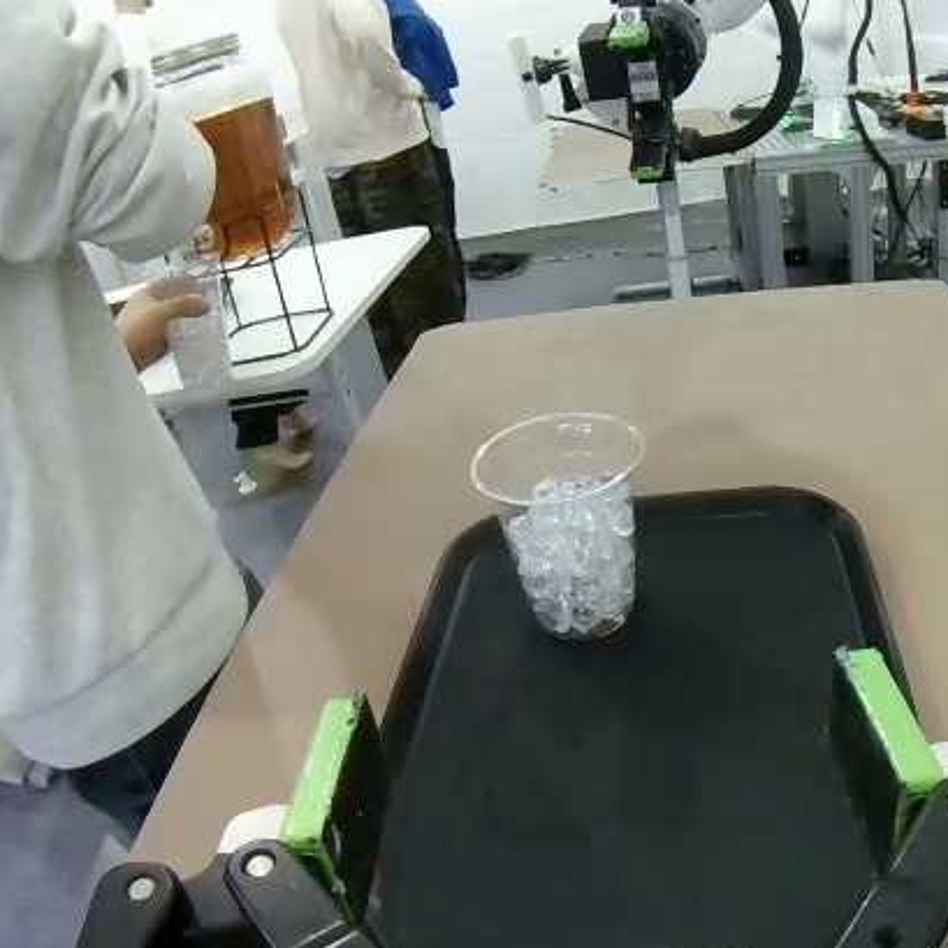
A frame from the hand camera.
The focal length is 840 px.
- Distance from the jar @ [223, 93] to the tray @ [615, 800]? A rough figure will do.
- 82 cm
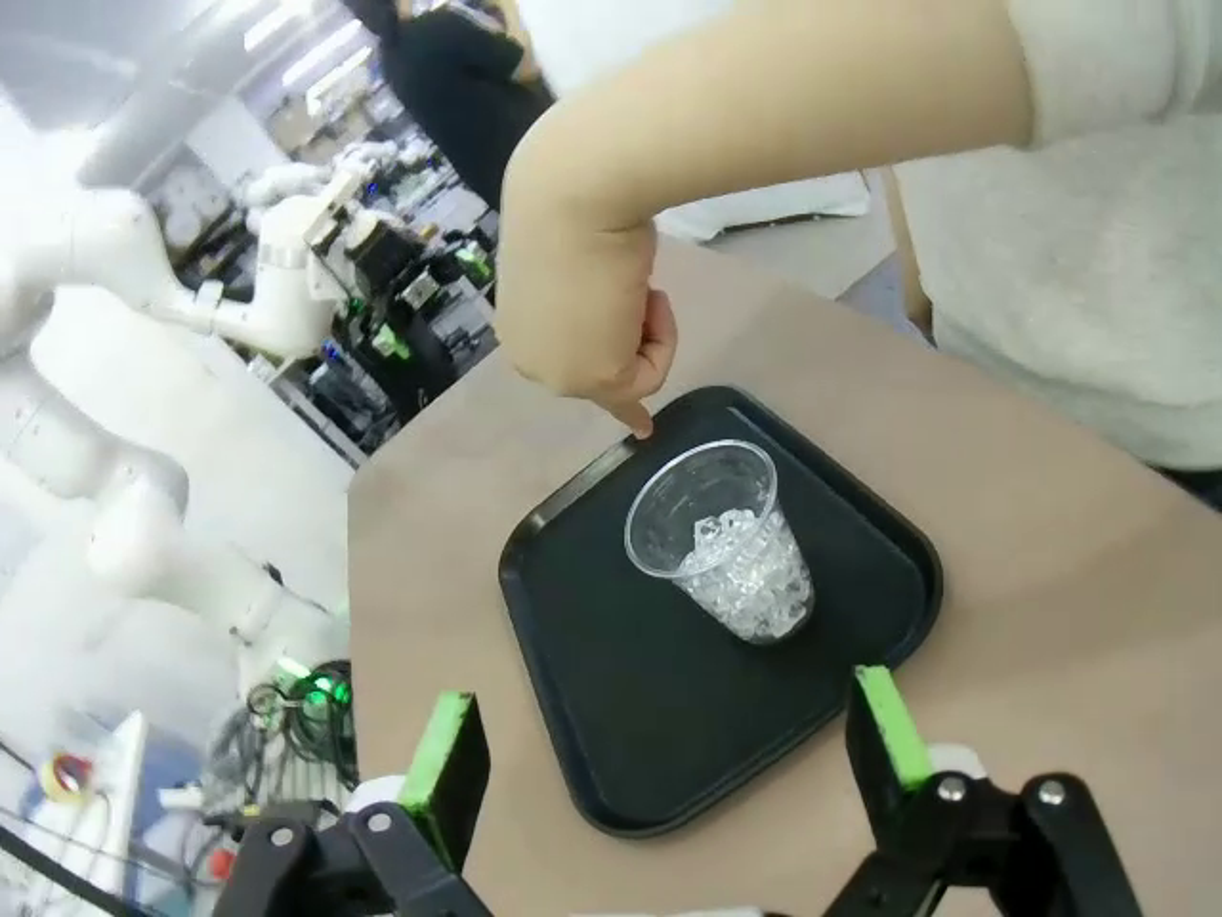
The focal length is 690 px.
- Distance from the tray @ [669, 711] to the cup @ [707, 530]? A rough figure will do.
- 12 cm
